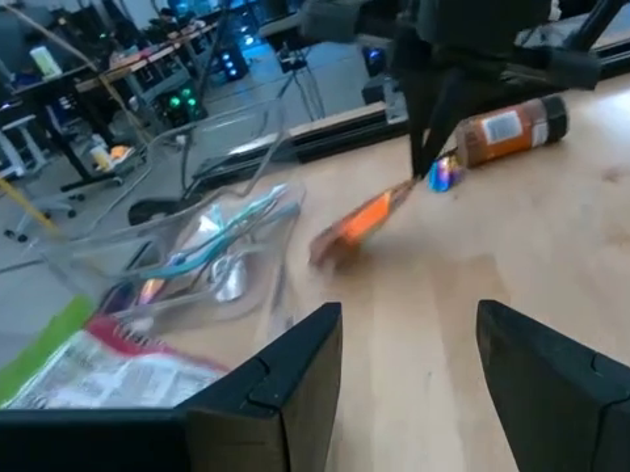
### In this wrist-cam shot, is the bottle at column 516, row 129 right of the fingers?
Yep.

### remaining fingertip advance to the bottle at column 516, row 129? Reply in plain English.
The forward offset of the bottle at column 516, row 129 from the gripper's fingertips along the tool axis is 32.3 cm.

